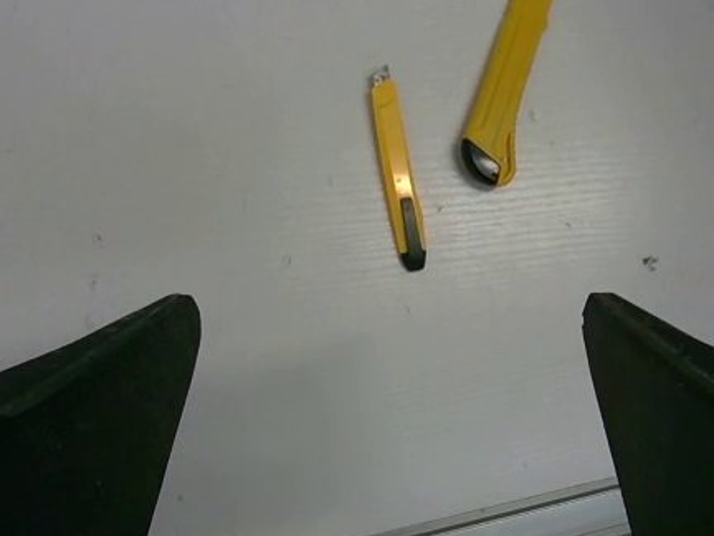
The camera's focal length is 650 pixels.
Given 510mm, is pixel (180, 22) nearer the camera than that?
yes
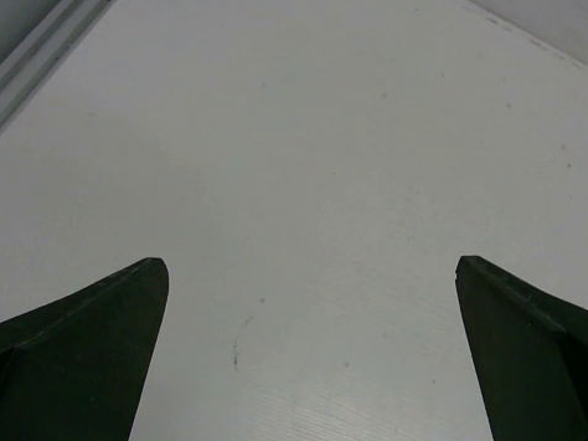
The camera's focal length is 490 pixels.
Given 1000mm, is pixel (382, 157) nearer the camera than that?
yes
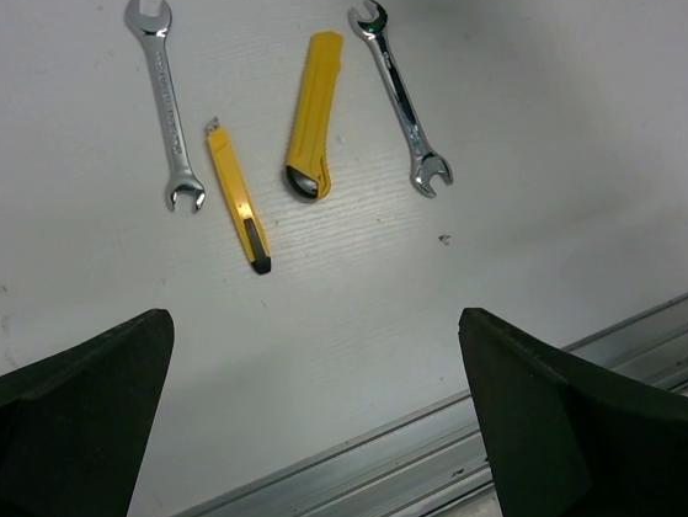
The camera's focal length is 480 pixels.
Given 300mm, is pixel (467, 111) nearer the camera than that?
no
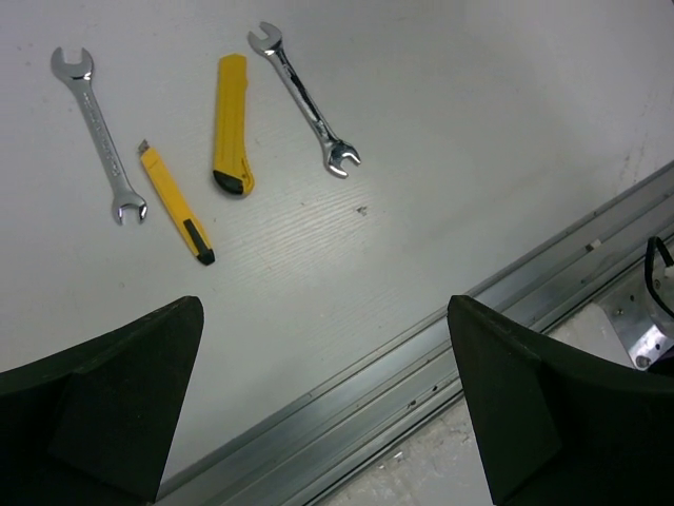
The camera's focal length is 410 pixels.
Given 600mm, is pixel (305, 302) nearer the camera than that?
yes
